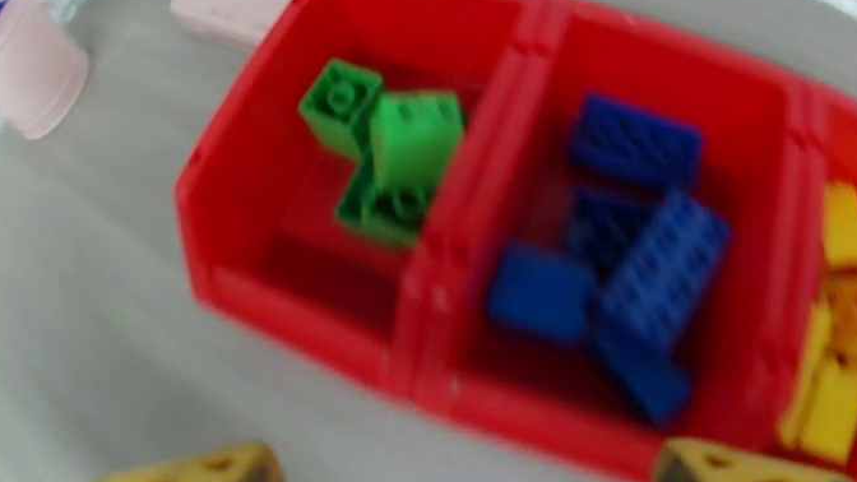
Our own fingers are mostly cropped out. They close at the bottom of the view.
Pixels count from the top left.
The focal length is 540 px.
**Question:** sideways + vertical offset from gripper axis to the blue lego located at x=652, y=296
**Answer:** Aligning the claw with the blue lego located at x=652, y=296 in the gripper frame takes 66 millimetres right and 34 millimetres down.

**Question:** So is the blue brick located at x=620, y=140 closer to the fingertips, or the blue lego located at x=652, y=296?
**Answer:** It's the blue lego that's closer.

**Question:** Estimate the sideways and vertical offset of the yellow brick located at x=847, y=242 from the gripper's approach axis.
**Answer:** The alignment correction needed for the yellow brick located at x=847, y=242 in the gripper's frame is 178 millimetres right and 25 millimetres down.

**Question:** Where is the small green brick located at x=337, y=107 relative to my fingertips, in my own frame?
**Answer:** Travel 68 millimetres left, 14 millimetres up and 187 millimetres forward.

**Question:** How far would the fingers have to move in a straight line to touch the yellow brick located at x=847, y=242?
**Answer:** 216 millimetres from the fingertips.

